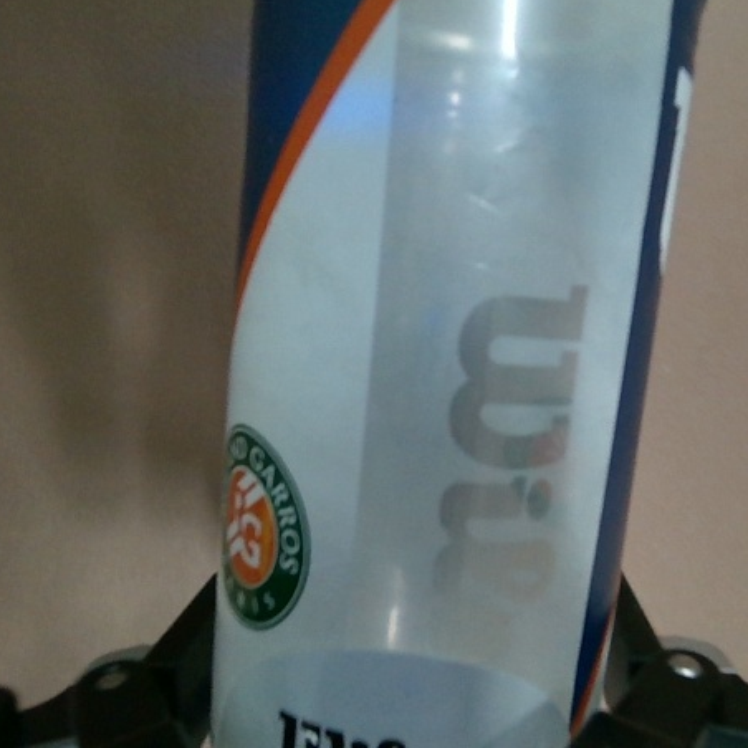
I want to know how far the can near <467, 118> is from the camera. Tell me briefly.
It's about 3.1 inches away.
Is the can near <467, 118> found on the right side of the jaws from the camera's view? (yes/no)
yes
